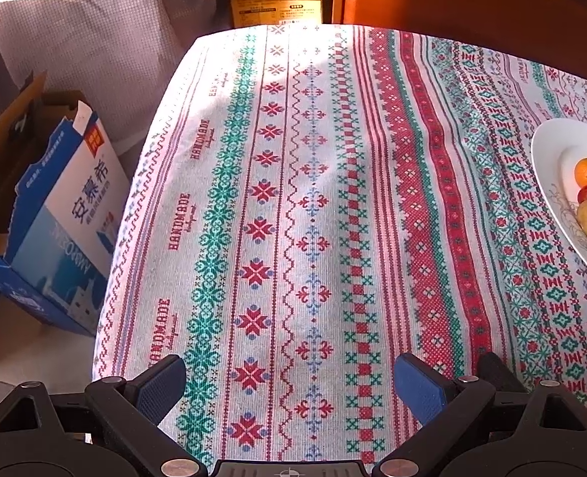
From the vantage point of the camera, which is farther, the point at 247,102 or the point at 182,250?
the point at 247,102

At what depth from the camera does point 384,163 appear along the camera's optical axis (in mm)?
244

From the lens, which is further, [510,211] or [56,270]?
[56,270]

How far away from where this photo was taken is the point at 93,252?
46.2cm

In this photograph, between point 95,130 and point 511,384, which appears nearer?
point 511,384

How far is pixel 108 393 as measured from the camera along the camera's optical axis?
82 millimetres

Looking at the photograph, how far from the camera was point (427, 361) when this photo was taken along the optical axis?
0.581 ft

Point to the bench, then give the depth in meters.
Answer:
(315,223), 0.214 meters

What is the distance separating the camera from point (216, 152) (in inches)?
9.78

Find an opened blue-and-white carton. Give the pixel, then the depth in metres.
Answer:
[55, 219], 0.371 metres

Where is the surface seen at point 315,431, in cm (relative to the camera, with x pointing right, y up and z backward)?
(1.0, -8.9, -15.6)

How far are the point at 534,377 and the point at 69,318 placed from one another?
1.657ft

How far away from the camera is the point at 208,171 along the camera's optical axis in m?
0.237

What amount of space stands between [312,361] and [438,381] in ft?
0.271

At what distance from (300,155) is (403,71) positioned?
0.148 m

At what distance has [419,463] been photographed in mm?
58

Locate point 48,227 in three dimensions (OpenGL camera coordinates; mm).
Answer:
(-278, 18, -361)

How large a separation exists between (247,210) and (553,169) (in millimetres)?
237

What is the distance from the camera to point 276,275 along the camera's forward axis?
7.90 inches
